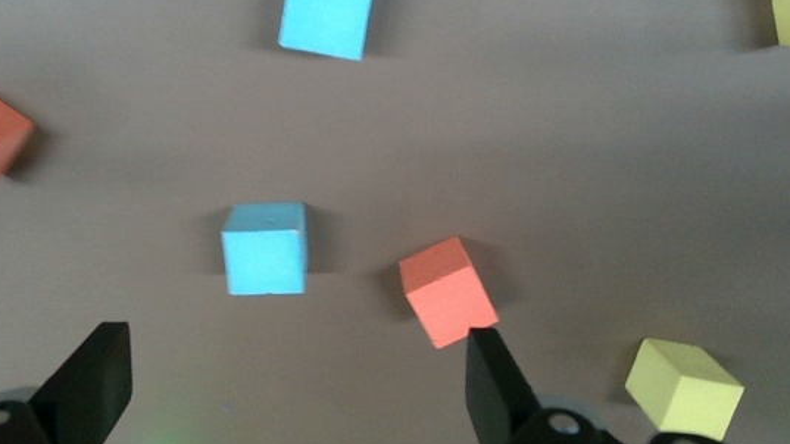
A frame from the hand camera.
Input: In the camera's view, which way would the light blue block @ (x=265, y=249) need to slide to line up with the orange-red block @ (x=449, y=288): left or right? Return JSON.
Output: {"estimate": "right"}
Input: If the camera image were flipped horizontally, on which side of the orange-red block @ (x=449, y=288) would the light blue block @ (x=265, y=249) appear, left or right? Return JSON.
Output: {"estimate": "right"}
